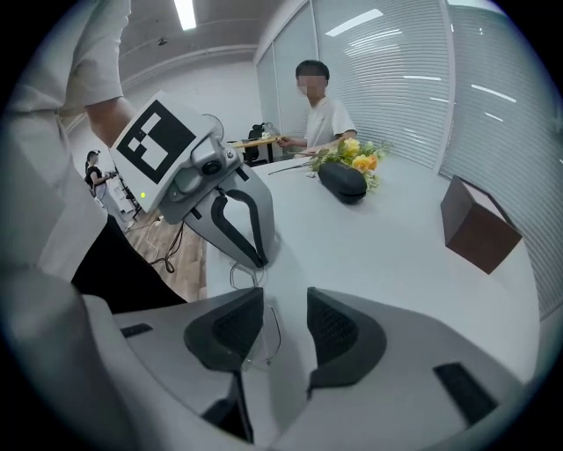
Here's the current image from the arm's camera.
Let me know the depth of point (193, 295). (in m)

Maybe 0.812 m.

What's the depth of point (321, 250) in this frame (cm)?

18.8 cm or so.

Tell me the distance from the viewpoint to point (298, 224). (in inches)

Depth: 9.3 in.

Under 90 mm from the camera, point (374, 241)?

No

